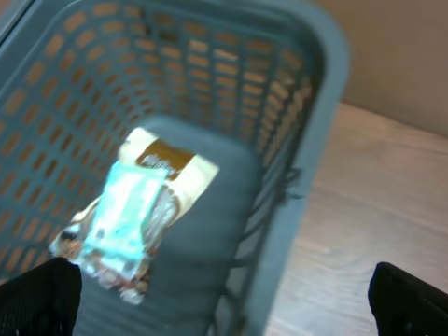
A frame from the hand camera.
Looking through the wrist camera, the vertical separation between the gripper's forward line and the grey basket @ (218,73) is 16 mm up.
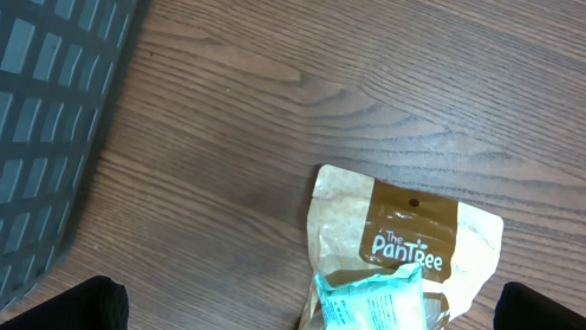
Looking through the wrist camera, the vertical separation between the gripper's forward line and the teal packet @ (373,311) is 137 mm down.
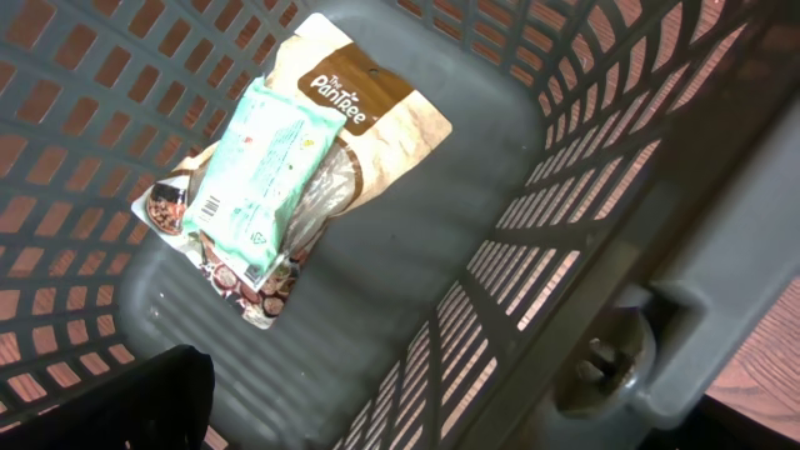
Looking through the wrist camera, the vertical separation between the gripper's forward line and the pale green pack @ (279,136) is 1 mm up.
